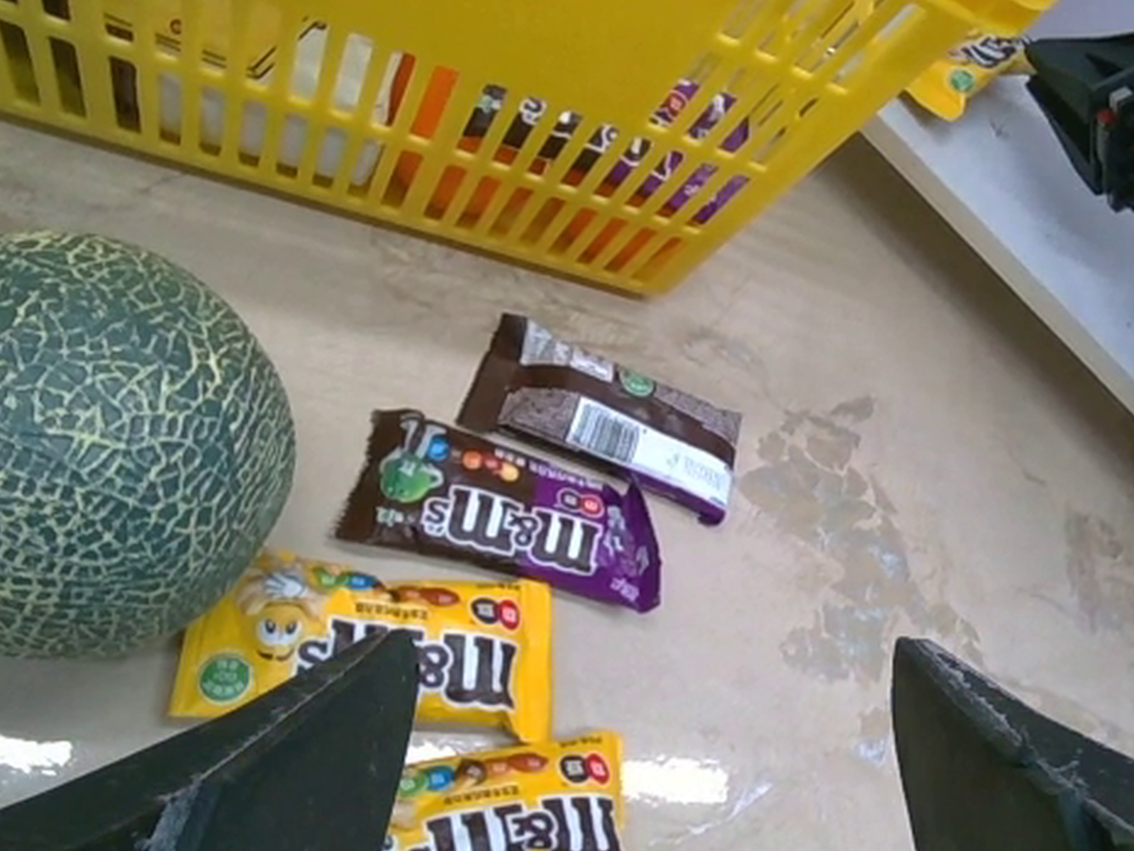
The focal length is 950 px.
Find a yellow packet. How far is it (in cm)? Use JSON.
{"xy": [488, 825], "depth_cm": 32.0}
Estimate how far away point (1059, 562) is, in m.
0.56
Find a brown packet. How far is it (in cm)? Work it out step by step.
Location: (537, 388)
Opposite edges: (480, 366), (732, 466)
Apparent size = √((732 - 480)² + (466 - 366)²) = 271 px
True size ≈ 12.3 cm
Depth = focal length · true size / apparent size = 950 · 12.3 / 271 = 43.1 cm
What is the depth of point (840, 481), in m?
0.50
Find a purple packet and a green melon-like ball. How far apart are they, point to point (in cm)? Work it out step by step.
Purple packet: pixel (440, 491), depth ≈ 37.2 cm
Green melon-like ball: pixel (98, 418), depth ≈ 22.6 cm
Gap across the image ≈ 4.5 cm
Depth gap = 37.2 - 22.6 = 14.6 cm
Straight-line distance = √(gap across the image² + depth gap²) = √(4.5² + 14.6²) = 15.3 cm
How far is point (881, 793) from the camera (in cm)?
43.5
